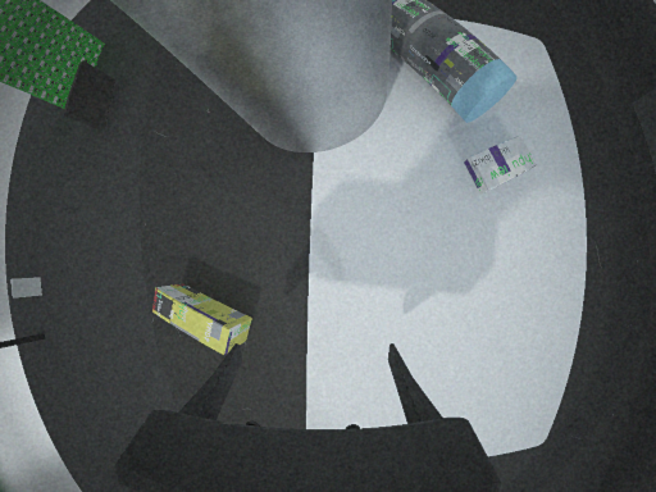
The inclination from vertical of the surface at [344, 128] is 1°.
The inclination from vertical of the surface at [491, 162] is 90°.
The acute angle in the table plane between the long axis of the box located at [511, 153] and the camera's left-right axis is 25°.
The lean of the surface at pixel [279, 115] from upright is 1°.
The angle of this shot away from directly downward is 10°.
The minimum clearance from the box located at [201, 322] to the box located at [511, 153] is 20 centimetres.
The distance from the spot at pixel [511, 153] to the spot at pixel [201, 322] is 25 centimetres.
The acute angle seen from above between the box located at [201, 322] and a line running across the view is 18°.
